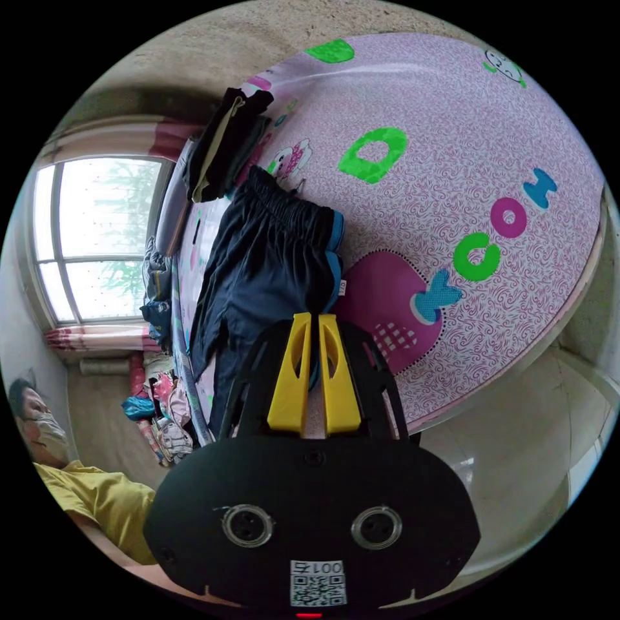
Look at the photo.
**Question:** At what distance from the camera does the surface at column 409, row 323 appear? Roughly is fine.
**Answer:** 17 centimeters.

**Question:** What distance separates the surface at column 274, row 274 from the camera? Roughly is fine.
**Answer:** 29 centimeters.

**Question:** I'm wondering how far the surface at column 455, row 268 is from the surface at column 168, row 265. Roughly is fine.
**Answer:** 196 centimeters.

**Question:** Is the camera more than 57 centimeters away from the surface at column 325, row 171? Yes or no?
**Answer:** No.

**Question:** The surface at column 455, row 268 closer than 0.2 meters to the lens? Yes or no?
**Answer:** Yes.

